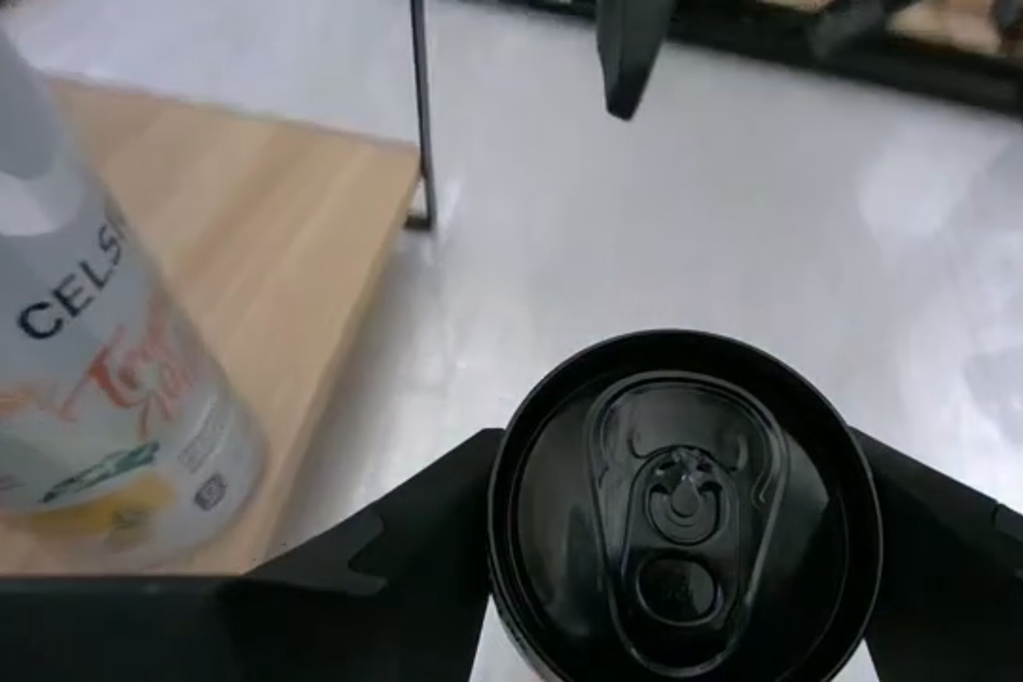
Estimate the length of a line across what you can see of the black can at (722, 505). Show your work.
Real size: about 5.3 cm
Edges: (489, 504), (877, 507)
Apparent size = sqrt((877 - 489)^2 + (507 - 504)^2) = 388 px
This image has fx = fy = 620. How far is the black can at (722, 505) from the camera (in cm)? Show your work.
Distance = focal length * real size / apparent size = 620 * 5.3 / 388 = 8.5 cm
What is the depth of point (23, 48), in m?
0.342
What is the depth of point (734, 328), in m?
0.311
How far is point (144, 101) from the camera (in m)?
0.269
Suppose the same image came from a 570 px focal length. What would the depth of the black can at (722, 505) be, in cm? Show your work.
Distance = focal length * real size / apparent size = 570 * 5.3 / 388 = 7.8 cm
